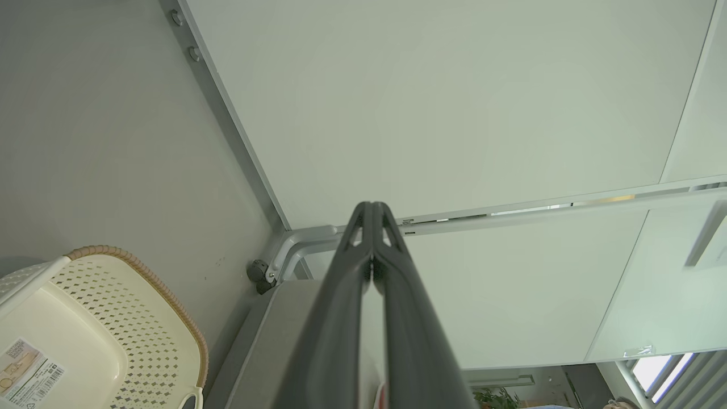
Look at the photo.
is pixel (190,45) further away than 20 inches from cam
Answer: Yes.
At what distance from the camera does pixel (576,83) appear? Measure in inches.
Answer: 24.9 inches.
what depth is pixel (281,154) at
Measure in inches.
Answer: 31.5 inches.
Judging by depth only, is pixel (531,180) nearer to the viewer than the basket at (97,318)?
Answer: No.
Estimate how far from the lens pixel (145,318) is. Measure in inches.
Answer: 16.4 inches.
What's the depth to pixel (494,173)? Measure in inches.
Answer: 30.9 inches.
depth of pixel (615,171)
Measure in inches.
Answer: 29.5 inches.
